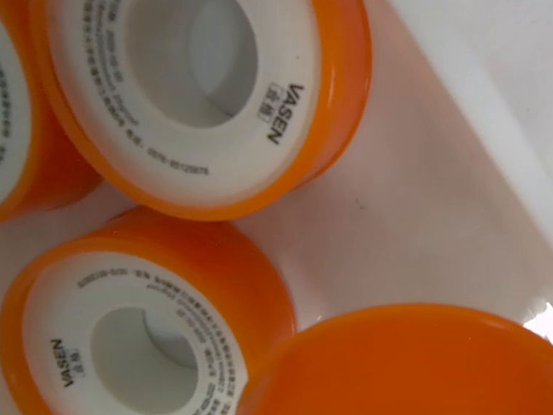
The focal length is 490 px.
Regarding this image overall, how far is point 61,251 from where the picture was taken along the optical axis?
140 mm

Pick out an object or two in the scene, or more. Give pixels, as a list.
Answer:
- orange sealing tape spool (408, 400)

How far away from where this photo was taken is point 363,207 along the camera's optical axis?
0.446 ft

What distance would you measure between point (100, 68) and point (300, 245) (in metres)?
0.061

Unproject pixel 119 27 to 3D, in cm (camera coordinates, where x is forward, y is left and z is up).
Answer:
(12.2, 3.0, 3.5)

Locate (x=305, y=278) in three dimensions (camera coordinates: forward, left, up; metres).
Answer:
(0.148, -0.010, -0.020)

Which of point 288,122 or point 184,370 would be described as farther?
point 184,370

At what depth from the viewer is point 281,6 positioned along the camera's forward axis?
0.345ft

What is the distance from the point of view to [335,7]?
0.102 m

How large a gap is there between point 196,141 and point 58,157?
1.56 inches

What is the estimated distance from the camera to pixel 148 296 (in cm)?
13.5

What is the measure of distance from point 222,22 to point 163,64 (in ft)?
0.056

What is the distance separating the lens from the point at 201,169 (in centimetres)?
12.3

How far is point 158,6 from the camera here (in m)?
0.124

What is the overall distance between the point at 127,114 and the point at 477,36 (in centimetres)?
8.3

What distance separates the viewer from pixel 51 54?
127mm
